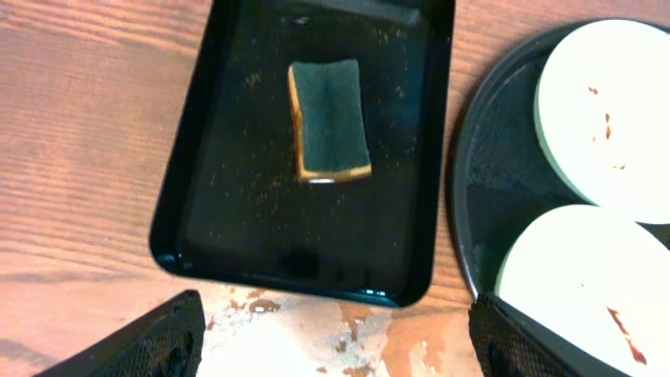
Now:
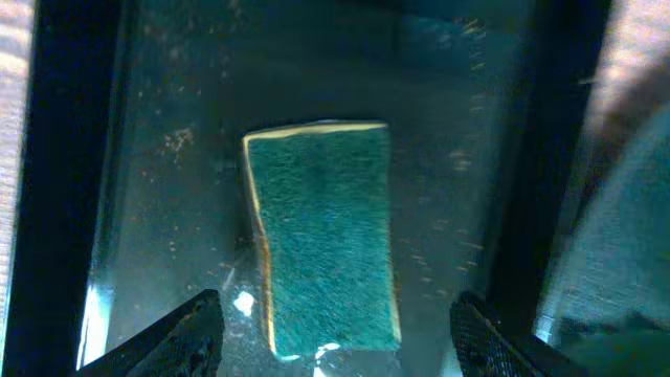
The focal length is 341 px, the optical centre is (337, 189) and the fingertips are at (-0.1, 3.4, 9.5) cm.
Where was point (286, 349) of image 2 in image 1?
[310, 165]
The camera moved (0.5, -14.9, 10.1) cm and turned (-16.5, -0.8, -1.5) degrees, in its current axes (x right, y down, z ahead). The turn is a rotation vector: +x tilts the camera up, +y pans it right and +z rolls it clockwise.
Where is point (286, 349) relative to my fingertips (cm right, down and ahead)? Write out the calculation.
In image 1: (310, 165)
Lens distortion: small
Corrected for the turn = (310, 165) rotated by (16.5, 0.8, 1.5) degrees = (315, 61)
Parallax in y = 61 − 349 = -288 px
Pixels from centre = 61 − 189 = -128 px
Depth = (focal length × move down − pixels from centre × move ahead) / parallax = (341 × (-14.9) − (-128) × 10.1) / (-288) = (-5080.9 − (-1292.8)) / (-288) = -3788.1 / (-288) = 13.2 cm
Right of the camera = (x − centre x) × depth / focal length = (286 − 337) × 13.2 / 341 = -2.0 cm
Down from the camera = (y − centre y) × depth / focal length = (349 − 189) × 13.2 / 341 = 6.2 cm
From the fingertips = (right, down, depth) − fingertips = (-2.0, 6.2, 13.2) − (-0.1, 3.4, 9.5) = (-1.9, 2.8, 3.7) cm
Is that point where the fingertips would close? no
